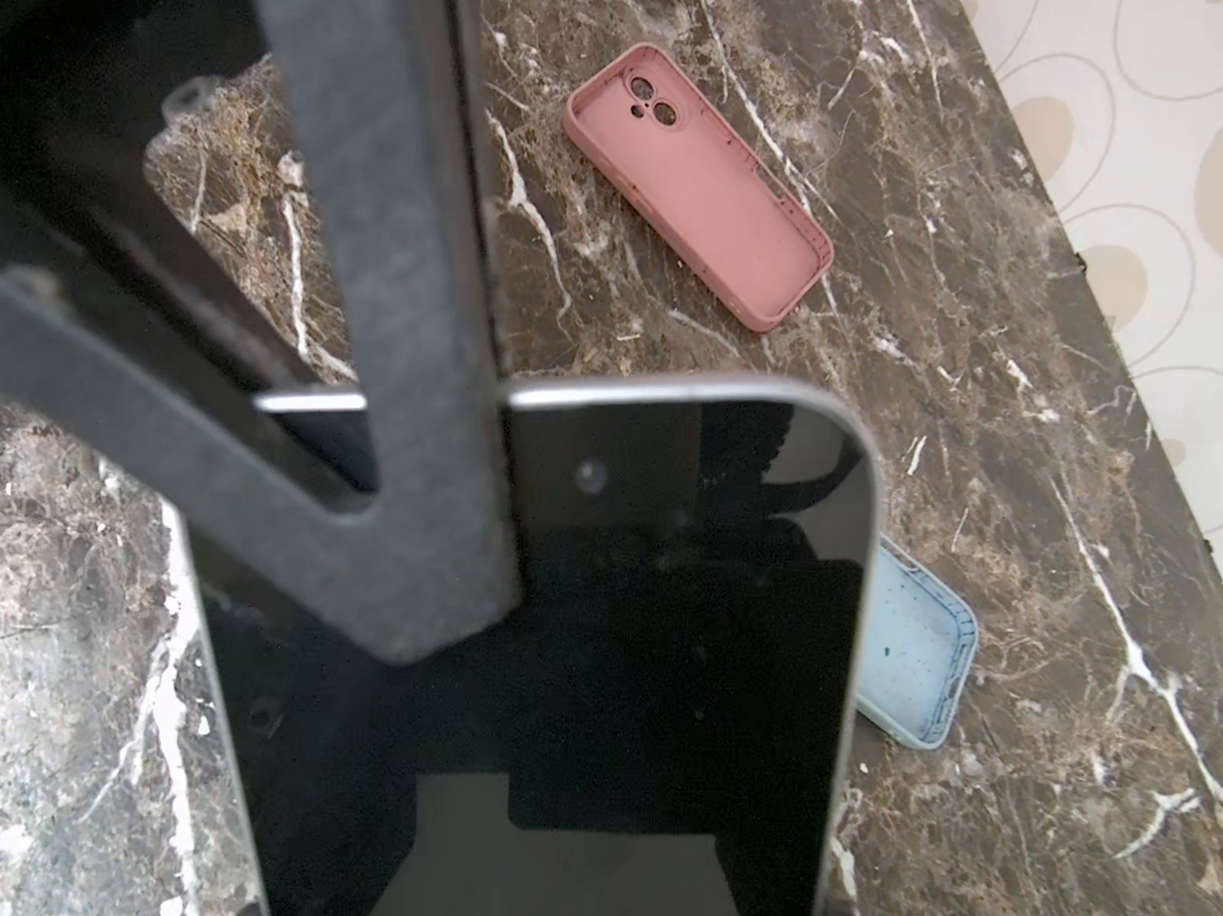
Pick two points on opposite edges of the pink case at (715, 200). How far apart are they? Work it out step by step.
Real span ≈ 15.3 cm
Edges: (597, 74), (803, 295)
Span in pixels = √((803 − 597)² + (295 − 74)²) = 302 px
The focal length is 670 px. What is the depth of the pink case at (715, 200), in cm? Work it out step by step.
Depth = focal length × real span ÷ span in pixels = 670 × 15.3 ÷ 302 = 33.9 cm
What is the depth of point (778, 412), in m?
0.064
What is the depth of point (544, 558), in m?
0.069
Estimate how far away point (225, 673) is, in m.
0.075
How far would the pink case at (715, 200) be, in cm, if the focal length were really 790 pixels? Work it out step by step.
Depth = focal length × real span ÷ span in pixels = 790 × 15.3 ÷ 302 = 40.0 cm
